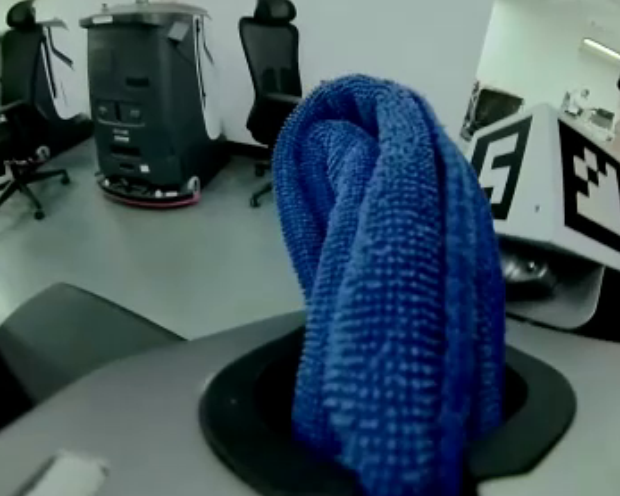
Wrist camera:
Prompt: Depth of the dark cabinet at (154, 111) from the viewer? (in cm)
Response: 120.3cm

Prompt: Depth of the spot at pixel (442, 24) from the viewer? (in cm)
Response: 113.6cm

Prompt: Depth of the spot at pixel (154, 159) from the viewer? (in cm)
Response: 136.8cm

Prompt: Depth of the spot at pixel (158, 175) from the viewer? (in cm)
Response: 143.0cm

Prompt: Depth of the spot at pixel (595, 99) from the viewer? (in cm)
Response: 291.7cm

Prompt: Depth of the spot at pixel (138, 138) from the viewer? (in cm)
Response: 128.7cm

